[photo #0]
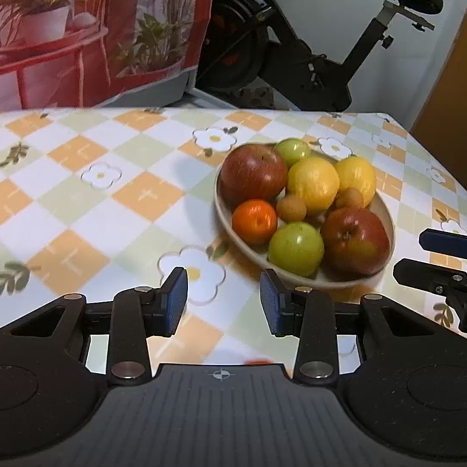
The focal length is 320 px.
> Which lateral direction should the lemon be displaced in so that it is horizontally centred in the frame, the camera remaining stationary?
left
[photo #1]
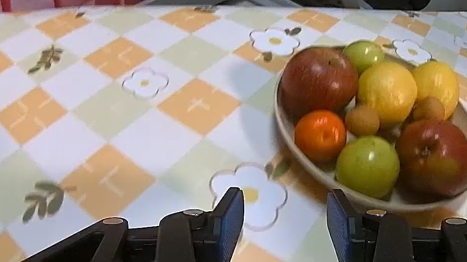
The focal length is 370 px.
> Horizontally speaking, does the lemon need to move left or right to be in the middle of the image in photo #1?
left
